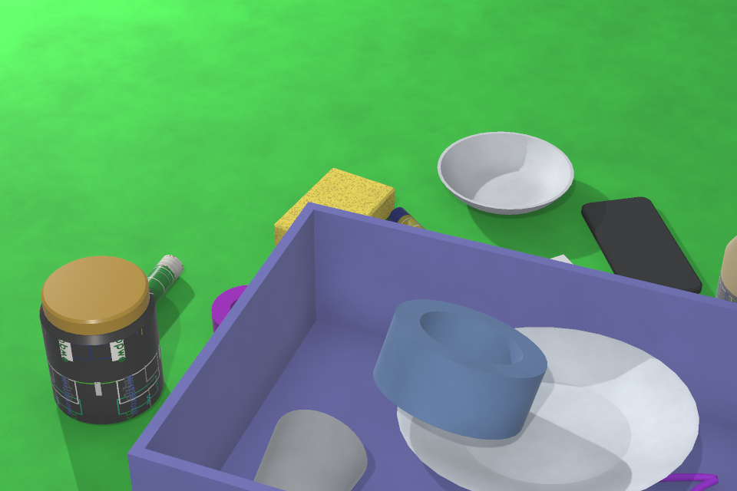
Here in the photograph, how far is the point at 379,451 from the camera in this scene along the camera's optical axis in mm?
1098

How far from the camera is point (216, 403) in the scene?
41.01 inches

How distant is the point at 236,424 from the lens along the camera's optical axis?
109.3 centimetres

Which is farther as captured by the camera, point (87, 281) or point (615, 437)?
point (87, 281)

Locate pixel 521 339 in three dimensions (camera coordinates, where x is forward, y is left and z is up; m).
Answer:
(1.022, -0.109, -0.067)

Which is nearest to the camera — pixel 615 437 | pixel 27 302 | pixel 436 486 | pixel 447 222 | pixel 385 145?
pixel 615 437

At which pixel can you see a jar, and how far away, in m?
(101,340), 1.066 m

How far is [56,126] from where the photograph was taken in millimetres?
1459

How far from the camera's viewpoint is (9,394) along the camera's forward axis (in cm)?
114.9

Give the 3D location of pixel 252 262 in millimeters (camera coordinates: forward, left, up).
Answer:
(1285, 104, -15)

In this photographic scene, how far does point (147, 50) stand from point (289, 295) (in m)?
0.542

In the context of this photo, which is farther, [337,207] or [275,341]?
[337,207]

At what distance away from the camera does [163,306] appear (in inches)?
48.69

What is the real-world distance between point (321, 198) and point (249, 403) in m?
0.263

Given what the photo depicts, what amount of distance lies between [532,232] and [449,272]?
213 millimetres

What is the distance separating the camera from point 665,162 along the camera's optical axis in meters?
1.416

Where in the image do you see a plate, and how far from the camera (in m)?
[576,424], 1.017 m

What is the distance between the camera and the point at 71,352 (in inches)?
42.23

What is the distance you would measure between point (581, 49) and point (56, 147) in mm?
582
